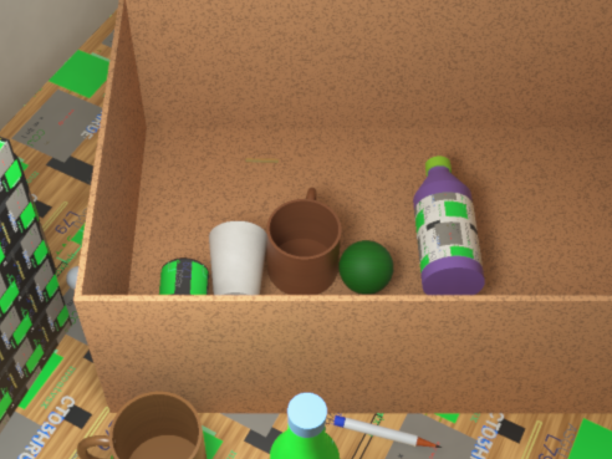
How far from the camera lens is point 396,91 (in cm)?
117.6

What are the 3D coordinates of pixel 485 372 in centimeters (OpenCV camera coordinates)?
(17.2, 13.7, 92.7)

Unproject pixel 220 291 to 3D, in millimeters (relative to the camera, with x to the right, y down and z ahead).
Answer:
(-91, 66, 1017)

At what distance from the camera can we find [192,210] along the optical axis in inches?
44.99

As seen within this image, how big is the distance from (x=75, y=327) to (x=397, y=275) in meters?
0.365

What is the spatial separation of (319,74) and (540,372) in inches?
17.45

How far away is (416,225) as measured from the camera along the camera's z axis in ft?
3.595

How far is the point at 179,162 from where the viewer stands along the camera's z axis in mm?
1187

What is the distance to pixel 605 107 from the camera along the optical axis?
3.958 ft

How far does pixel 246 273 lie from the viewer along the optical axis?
1025 millimetres

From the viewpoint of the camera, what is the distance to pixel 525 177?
118.4cm

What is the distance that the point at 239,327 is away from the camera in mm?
852

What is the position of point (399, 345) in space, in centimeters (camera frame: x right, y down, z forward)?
(8.6, 10.6, 88.2)

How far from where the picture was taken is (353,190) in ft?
3.825
